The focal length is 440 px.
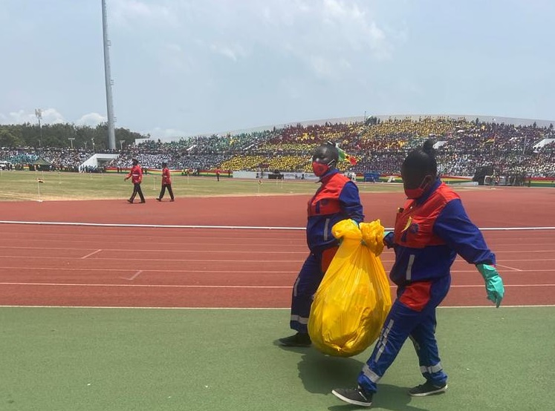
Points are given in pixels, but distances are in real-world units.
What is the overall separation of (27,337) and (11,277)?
287 centimetres

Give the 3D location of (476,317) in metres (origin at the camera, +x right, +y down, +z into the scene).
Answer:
(2.24, 1.26, 4.92)

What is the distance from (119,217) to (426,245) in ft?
40.0

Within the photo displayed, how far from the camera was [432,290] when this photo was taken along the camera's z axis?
287 centimetres

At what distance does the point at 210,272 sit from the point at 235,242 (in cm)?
278

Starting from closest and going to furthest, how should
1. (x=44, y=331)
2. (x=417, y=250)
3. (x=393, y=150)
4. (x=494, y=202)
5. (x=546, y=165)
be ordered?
(x=417, y=250) < (x=44, y=331) < (x=494, y=202) < (x=546, y=165) < (x=393, y=150)

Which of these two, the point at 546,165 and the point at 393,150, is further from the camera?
the point at 393,150

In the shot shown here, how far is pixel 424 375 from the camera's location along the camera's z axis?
123 inches

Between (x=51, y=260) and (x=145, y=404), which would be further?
(x=51, y=260)

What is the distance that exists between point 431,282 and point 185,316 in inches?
114

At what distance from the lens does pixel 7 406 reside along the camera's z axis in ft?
9.47

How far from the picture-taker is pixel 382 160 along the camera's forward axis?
203 ft

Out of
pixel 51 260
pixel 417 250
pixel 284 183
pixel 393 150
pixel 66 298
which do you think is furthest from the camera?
pixel 393 150

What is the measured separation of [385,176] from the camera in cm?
5641

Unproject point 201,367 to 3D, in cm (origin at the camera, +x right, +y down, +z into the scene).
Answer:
(-61, 131, 352)

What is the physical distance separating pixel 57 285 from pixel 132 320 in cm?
206

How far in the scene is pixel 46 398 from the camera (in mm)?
3002

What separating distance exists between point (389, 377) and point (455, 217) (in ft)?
4.82

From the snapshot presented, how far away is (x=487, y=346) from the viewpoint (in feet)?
13.3

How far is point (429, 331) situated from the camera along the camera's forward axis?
305 centimetres

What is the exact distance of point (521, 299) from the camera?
5750 mm

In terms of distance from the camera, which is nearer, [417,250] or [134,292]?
[417,250]

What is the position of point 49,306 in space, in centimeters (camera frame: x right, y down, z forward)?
(-269, 119, 515)
